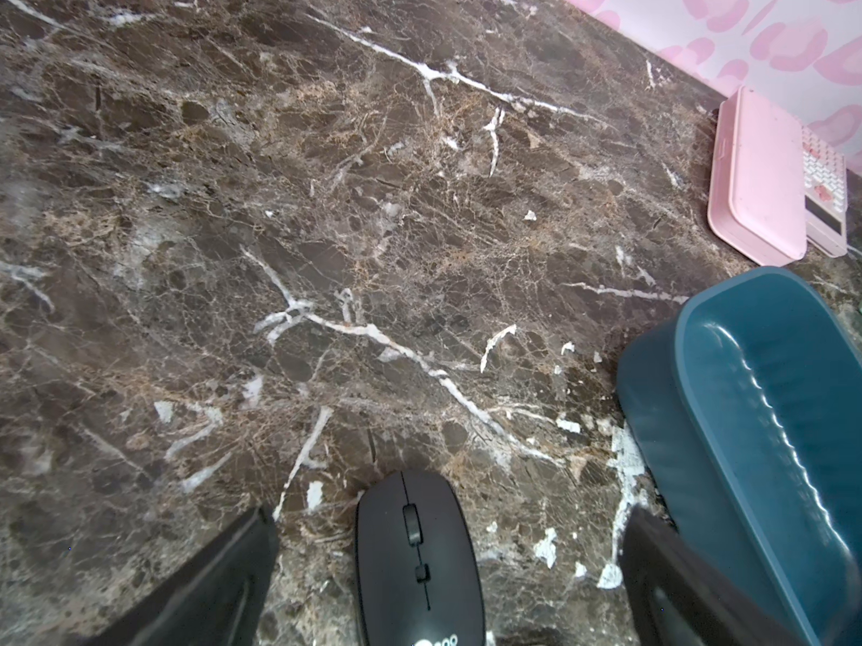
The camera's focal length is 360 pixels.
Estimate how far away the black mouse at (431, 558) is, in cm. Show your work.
True span ≈ 5.4 cm
Opposite edges: (357, 562), (474, 556)
Apparent span = √((474 − 357)² + (562 − 556)²) = 117 px
Depth = focal length × true span ÷ apparent span = 360 × 5.4 ÷ 117 = 16.6 cm
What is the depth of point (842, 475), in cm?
26.4
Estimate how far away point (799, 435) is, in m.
0.28
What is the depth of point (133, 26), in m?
0.24
